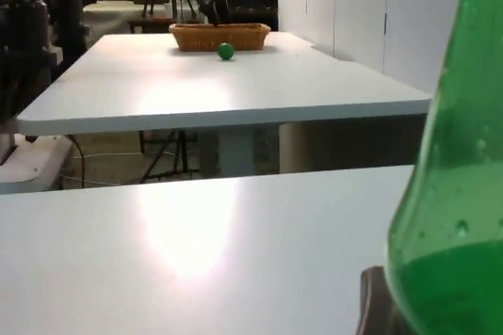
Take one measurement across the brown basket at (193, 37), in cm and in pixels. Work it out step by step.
Physical size ≈ 25.9 cm
Opposite edges: (175, 37), (265, 37)
Size in pixels = 265 - 175 = 90 px
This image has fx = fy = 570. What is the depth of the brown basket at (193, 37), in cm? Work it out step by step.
Distance from the camera = focal length · physical size / size in pixels = 570 · 25.9 / 90 = 164.0 cm
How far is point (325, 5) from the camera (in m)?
1.653
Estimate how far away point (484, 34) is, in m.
0.080
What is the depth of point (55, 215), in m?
0.532
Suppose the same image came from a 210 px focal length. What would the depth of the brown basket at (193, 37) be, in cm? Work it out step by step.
Distance from the camera = focal length · physical size / size in pixels = 210 · 25.9 / 90 = 60.4 cm
